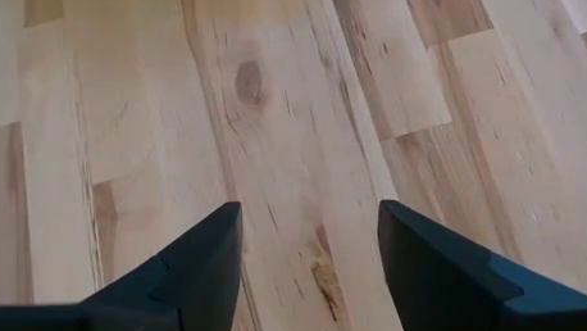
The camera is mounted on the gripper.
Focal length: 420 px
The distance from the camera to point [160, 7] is 10.9 in.
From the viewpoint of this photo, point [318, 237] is 9.3 in away.
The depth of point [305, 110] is 10.0 in.
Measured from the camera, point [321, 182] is 9.6 in away.
